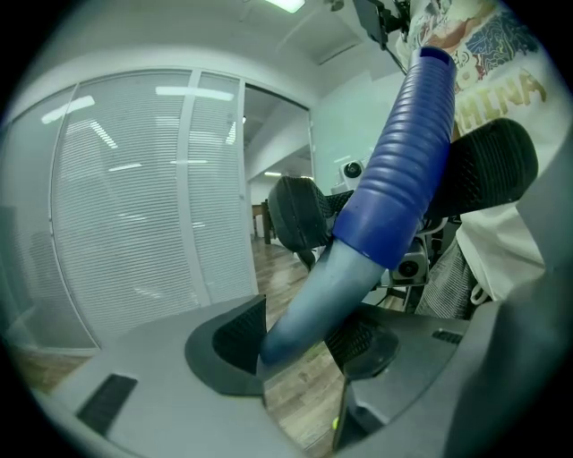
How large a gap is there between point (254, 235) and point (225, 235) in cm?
409.8

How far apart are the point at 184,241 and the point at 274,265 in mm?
1868

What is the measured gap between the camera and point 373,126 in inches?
38.86

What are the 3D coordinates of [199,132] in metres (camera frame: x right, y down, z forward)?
(-0.720, -0.763, 0.811)

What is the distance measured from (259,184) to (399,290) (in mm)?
4783

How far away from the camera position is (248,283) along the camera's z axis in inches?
46.86

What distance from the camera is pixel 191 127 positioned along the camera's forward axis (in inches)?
30.04

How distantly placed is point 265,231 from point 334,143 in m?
3.232

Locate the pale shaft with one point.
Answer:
(332,286)

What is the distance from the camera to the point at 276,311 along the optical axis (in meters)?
1.318

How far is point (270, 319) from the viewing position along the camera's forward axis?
120.0 centimetres

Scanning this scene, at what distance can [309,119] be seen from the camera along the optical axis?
4.950 feet

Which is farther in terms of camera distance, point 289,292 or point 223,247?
point 289,292

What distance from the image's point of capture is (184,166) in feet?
2.602

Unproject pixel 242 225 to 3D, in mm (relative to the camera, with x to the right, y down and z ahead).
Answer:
(-415, -31, 1119)

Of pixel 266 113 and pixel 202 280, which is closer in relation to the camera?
pixel 202 280

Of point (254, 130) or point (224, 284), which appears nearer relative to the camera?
point (224, 284)

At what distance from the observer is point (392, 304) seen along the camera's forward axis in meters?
1.104
